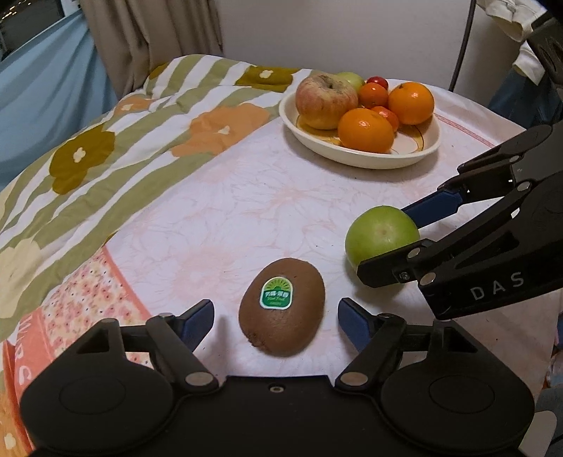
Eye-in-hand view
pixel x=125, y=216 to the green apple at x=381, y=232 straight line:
53 centimetres
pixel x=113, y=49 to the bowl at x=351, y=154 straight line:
119 centimetres
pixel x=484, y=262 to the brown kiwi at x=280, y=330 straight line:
11 centimetres
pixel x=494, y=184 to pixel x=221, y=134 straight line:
63 centimetres
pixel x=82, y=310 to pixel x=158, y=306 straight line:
9 centimetres
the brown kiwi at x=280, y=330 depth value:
14 centimetres
